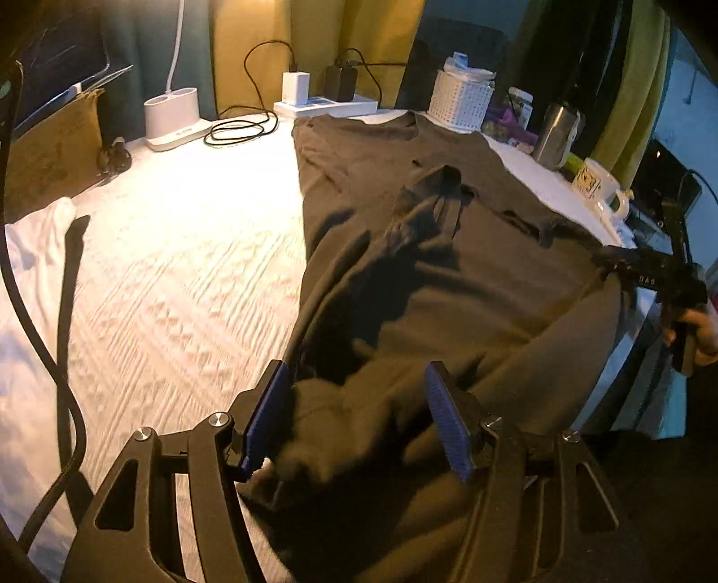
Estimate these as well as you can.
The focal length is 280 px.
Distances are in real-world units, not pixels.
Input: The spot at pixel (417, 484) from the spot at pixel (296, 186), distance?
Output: Somewhere around 25.7 centimeters.
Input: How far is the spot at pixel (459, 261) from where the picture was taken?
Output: Depth: 21.9 centimeters.
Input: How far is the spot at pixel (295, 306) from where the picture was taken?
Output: About 16.8 centimeters.
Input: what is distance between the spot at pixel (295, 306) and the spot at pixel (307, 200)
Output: Best guess: 10.5 centimeters.
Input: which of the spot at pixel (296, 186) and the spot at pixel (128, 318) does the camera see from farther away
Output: The more distant is the spot at pixel (296, 186).
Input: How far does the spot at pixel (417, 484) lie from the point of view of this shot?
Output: That's 11.0 centimeters.
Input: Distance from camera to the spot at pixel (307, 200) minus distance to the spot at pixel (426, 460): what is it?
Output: It's 11.1 centimeters deeper.
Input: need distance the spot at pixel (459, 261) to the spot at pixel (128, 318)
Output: About 26.0 centimeters apart.
